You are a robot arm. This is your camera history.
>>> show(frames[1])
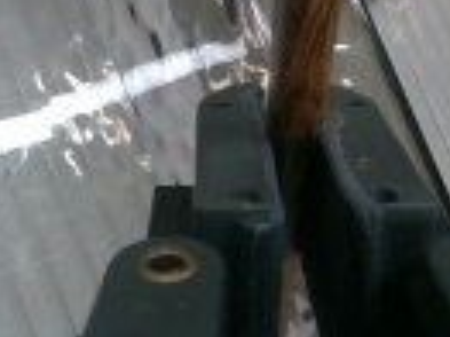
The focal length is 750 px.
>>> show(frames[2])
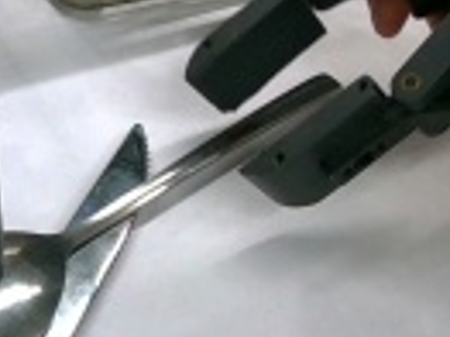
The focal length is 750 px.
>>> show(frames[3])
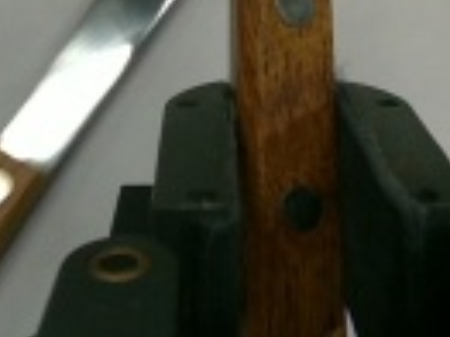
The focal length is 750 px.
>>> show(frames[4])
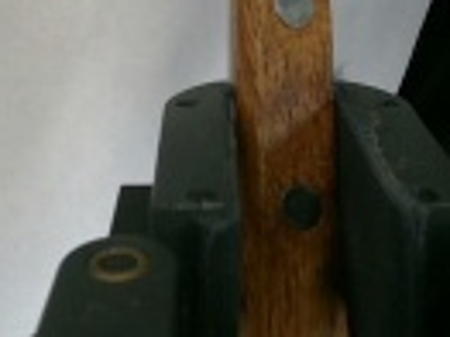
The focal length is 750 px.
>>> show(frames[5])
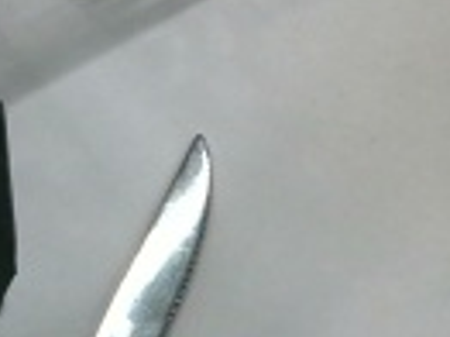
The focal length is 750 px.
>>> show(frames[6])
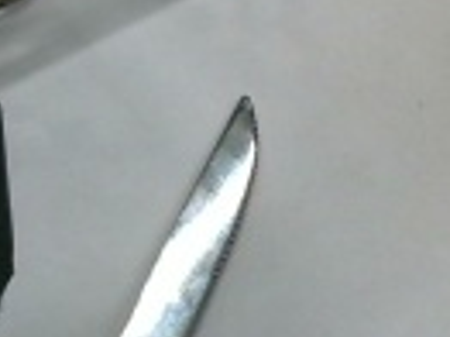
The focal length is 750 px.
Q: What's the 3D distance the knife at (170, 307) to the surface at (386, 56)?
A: Approximately 10.6cm.
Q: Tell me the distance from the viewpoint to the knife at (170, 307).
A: Approximately 17.6cm.
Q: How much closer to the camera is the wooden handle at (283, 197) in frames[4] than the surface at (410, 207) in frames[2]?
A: 15.9cm.
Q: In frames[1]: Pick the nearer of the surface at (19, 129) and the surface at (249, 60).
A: The surface at (249, 60).
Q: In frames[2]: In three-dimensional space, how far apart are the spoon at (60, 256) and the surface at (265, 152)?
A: Approximately 5.6cm.
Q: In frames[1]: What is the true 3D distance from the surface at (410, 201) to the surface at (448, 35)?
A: Approximately 22.4cm.
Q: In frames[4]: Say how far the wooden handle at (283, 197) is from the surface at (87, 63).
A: Approximately 11.9cm.
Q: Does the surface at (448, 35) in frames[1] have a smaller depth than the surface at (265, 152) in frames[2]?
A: Nope.
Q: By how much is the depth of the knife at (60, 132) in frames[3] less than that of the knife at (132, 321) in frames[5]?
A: 3.4cm.
